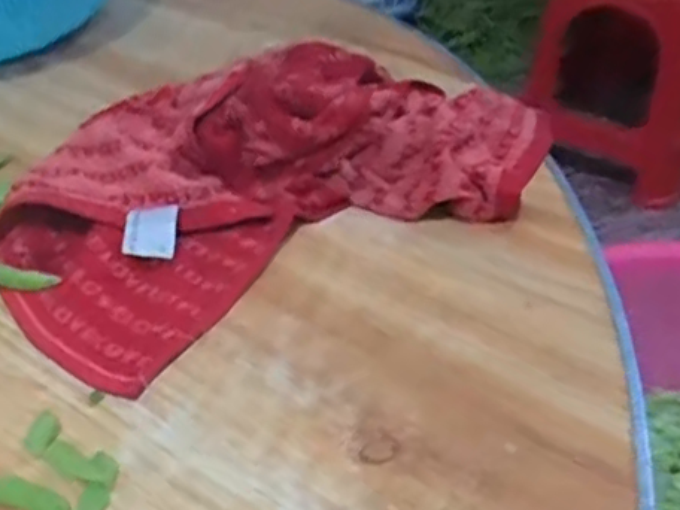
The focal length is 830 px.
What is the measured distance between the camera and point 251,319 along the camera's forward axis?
436 millimetres

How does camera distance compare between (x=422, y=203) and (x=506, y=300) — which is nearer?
(x=506, y=300)

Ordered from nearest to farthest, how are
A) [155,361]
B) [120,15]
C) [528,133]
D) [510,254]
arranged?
[155,361] < [510,254] < [528,133] < [120,15]

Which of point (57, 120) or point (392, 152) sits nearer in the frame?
point (392, 152)

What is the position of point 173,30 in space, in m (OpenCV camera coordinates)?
(-0.147, -0.199, 0.726)

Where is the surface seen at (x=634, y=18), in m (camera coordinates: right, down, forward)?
(0.633, -0.509, 1.811)

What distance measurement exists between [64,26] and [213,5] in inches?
5.46

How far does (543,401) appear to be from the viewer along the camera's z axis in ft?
1.26

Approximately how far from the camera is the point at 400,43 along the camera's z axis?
678mm

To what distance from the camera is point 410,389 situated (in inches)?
15.61

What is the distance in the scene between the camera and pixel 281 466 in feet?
1.20

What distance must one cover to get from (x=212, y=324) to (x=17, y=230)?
0.440ft

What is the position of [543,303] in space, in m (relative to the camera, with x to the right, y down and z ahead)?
(0.106, 0.025, 0.436)

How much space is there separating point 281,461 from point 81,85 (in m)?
0.41

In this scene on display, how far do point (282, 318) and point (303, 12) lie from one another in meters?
0.40

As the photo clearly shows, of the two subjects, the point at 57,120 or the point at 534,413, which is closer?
the point at 534,413

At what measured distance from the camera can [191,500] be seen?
1.168 feet

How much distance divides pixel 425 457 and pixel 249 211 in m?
0.19

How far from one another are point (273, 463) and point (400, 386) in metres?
0.07

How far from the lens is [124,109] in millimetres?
526

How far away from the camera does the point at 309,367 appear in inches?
16.10

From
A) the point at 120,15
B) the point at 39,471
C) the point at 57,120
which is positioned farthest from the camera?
the point at 120,15

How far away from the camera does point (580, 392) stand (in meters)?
0.39
